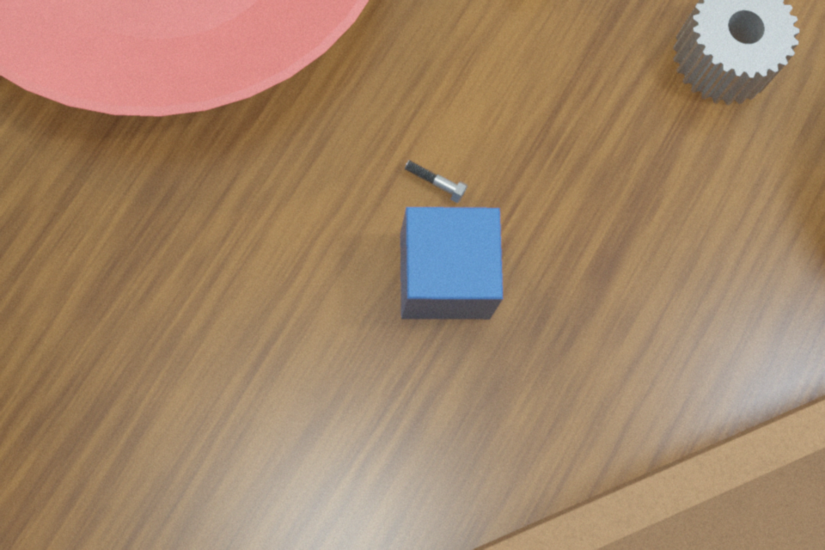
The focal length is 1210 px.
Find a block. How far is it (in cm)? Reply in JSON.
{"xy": [450, 263], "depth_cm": 35.8}
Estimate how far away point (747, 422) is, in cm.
38.2
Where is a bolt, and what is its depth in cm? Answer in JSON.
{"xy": [437, 180], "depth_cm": 38.9}
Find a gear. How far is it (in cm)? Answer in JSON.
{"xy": [731, 59], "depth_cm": 38.8}
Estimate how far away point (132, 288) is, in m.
0.378
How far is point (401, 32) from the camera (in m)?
0.407
